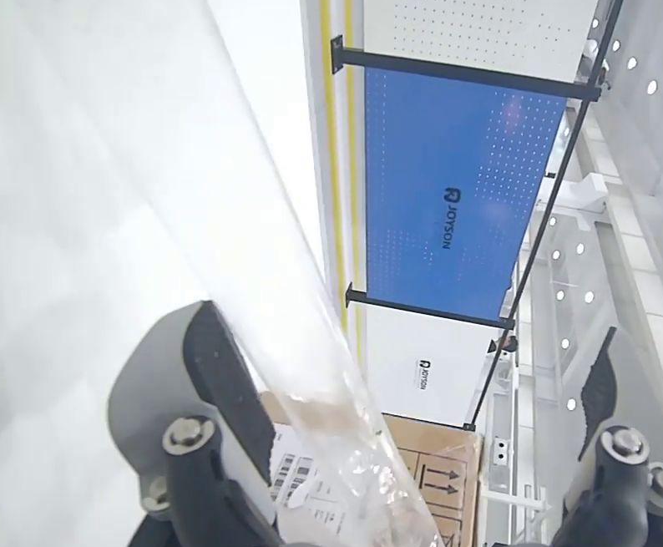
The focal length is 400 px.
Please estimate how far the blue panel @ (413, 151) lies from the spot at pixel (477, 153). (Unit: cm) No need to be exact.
32 cm
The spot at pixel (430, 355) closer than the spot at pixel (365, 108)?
no
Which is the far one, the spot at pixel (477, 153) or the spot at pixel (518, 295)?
the spot at pixel (518, 295)
